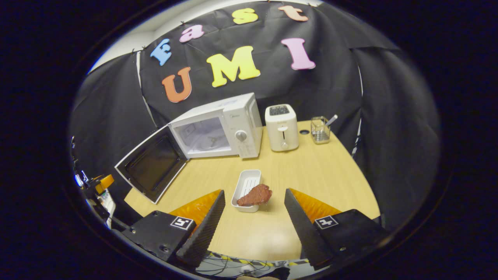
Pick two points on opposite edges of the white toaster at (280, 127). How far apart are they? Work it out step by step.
True span ≈ 12.1 cm
Opposite edges: (267, 130), (297, 125)
Apparent span = √((297 − 267)² + (130 − 125)²) = 30 px
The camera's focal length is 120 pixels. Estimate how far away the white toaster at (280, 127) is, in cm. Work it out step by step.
Depth = focal length × true span / apparent span = 120 × 12.1 / 30 = 48.4 cm
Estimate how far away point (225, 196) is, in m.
0.37
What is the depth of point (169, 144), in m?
0.50
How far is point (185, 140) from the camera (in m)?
0.59
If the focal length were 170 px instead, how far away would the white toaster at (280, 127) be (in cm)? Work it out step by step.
Depth = focal length × true span / apparent span = 170 × 12.1 / 30 = 68.6 cm
